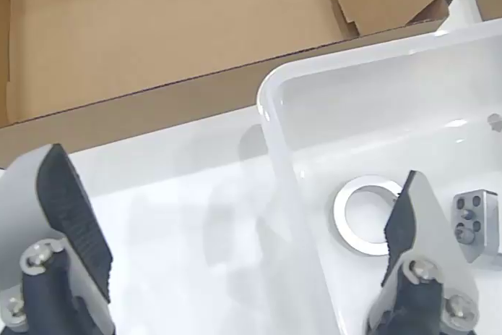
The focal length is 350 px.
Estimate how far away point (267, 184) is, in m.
0.239
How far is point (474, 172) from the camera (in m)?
0.222
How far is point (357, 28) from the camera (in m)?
0.266
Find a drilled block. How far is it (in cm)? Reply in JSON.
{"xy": [474, 218], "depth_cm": 20.1}
